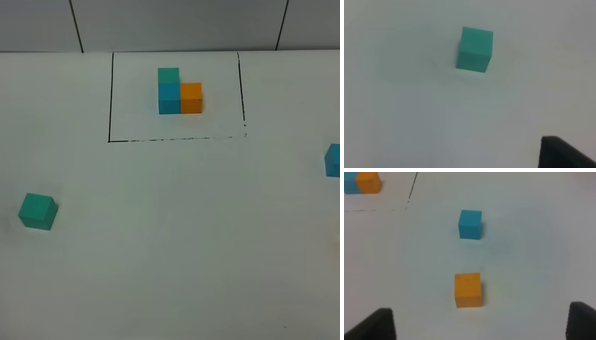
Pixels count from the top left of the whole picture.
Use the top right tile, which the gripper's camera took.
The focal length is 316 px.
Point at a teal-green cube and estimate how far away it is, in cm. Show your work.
Position in the image: (474, 49)
Opposite edges: (471, 71), (478, 29)
Span in pixels = √((478 − 471)² + (71 − 29)²) = 43 px
Physical span ≈ 5.4 cm
Distance = focal length × physical span ÷ span in pixels = 316 × 5.4 ÷ 43 = 39.7 cm
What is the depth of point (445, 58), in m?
0.429
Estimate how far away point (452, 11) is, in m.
0.479
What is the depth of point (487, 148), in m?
0.361
